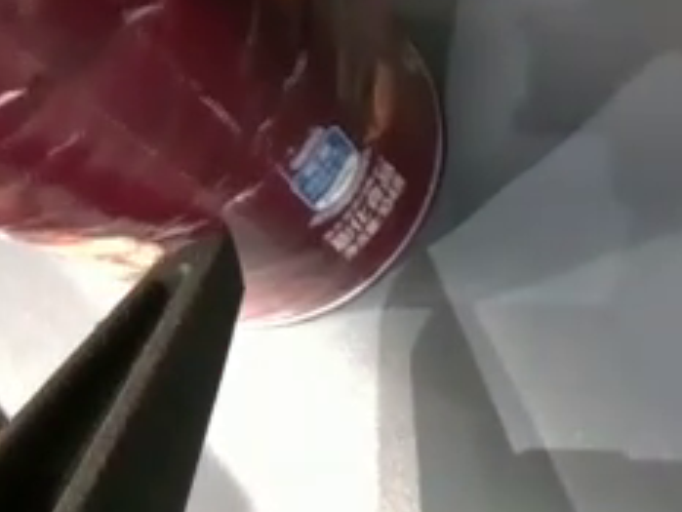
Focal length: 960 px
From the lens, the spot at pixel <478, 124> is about 19 centimeters away.
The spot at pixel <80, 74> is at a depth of 10 centimeters.
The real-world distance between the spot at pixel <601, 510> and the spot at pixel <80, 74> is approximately 11 centimeters.
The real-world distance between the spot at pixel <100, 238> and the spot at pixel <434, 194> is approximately 7 centimeters.
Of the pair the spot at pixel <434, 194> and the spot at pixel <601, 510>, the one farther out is the spot at pixel <434, 194>.
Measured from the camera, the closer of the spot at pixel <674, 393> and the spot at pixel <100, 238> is the spot at pixel <100, 238>.
